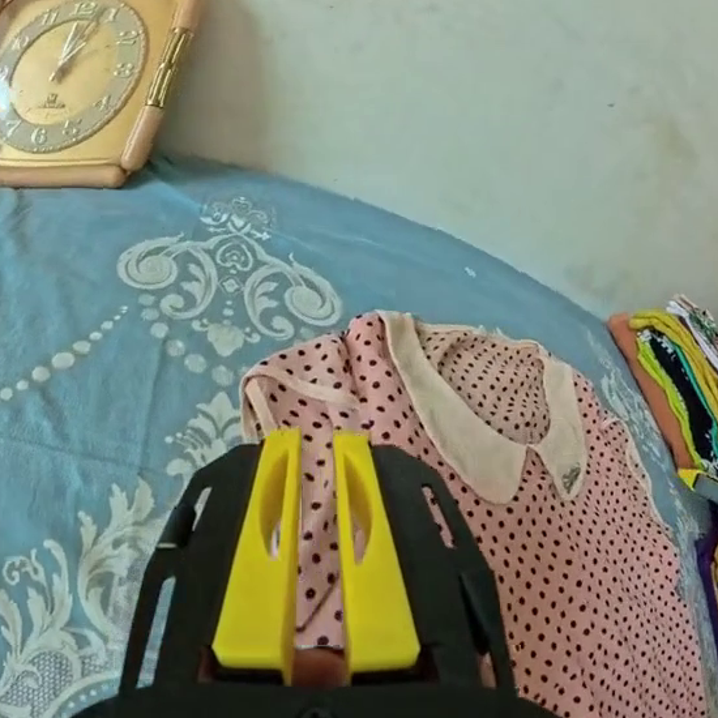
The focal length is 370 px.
Input: Distance of pixel column 341, row 291 from the lens?
Output: 47.4 centimeters
Input: Is pixel column 619, row 252 further back in the scene than pixel column 440, row 144? (Y/N)
Output: Y
Input: Depth to pixel column 144, row 457, please.
Output: 23.2 centimeters
Input: Pixel column 578, row 300 and pixel column 337, row 122: which one is nearer to the camera?
Output: pixel column 337, row 122
Input: Could you check if pixel column 434, row 633 is closer to the camera than 4.3 centimeters? (Y/N)
Output: N
